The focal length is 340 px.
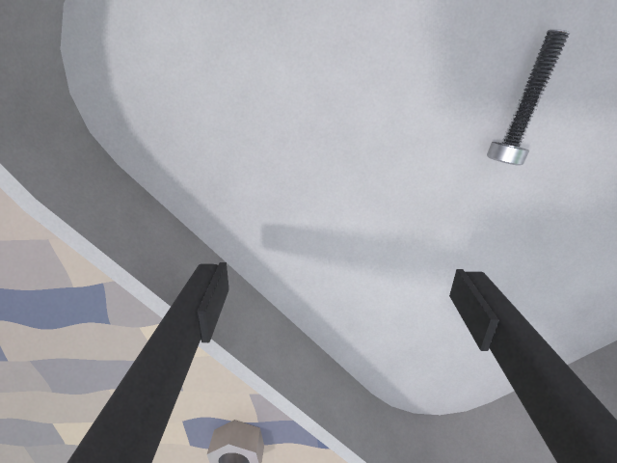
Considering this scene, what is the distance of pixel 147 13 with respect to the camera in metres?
0.10

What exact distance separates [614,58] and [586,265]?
75 millimetres

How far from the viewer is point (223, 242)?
0.14 meters

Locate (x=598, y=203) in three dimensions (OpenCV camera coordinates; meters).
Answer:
(0.105, -0.010, 0.123)

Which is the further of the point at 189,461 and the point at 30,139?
the point at 189,461

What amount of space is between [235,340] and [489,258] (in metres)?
0.10

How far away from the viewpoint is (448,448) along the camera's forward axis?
0.513ft

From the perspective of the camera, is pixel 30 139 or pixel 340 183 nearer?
pixel 30 139

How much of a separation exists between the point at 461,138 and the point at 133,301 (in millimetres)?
149

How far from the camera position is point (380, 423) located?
0.15 m

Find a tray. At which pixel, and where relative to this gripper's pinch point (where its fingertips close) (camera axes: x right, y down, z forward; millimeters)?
[335, 193], offset (0, -29, 20)

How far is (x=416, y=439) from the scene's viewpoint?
0.520 ft

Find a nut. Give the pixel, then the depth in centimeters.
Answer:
(236,442), 17.2 centimeters

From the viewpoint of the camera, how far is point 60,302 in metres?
0.15

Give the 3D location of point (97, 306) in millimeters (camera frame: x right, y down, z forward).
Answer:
(-95, 34, 153)

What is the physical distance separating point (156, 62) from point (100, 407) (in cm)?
17.7

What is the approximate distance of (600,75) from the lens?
0.11m

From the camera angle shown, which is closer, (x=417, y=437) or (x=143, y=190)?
(x=143, y=190)

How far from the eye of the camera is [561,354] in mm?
153

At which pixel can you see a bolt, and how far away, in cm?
[529, 98], 10.3 cm
